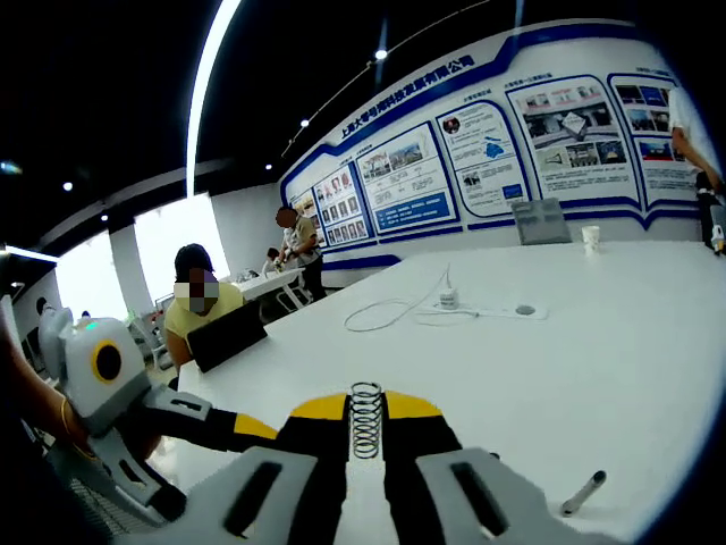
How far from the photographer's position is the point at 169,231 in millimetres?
3144

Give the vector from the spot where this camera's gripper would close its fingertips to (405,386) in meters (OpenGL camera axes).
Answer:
(0.048, -0.083, -0.176)

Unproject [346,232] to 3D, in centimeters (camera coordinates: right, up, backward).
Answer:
(-31.1, 73.4, -352.7)

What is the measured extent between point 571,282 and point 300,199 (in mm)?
4388

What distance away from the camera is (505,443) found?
16.0 centimetres

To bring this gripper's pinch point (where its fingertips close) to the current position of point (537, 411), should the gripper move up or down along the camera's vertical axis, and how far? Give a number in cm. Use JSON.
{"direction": "down", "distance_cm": 7.6}

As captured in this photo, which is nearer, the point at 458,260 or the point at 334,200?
the point at 458,260

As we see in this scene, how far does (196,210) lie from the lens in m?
3.504

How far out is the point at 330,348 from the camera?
0.478m

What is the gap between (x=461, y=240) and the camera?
7.414 feet

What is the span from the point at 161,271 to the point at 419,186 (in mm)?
4324

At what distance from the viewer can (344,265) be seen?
3.884 m

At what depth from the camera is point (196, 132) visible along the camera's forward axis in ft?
5.659

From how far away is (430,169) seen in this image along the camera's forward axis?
2181 millimetres

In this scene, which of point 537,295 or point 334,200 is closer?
point 537,295

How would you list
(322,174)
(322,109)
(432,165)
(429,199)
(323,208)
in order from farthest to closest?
1. (323,208)
2. (322,174)
3. (322,109)
4. (429,199)
5. (432,165)

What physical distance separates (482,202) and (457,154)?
1.675 ft

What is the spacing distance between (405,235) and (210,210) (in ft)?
11.969

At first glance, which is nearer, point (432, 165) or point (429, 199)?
point (432, 165)

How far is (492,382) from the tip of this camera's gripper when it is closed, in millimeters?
209

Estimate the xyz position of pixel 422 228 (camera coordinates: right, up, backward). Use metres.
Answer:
(0.612, 0.579, -2.551)

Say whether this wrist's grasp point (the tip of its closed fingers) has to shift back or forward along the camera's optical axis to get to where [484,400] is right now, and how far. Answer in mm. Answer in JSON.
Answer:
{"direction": "forward", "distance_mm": 102}

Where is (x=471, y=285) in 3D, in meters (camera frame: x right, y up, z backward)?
(0.281, -0.012, -0.601)

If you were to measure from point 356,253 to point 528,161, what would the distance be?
2.625 metres

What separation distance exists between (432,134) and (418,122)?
0.741 ft

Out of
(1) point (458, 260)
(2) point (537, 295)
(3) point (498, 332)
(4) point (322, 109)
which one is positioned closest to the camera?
(3) point (498, 332)

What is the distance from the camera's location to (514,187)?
165.2 centimetres
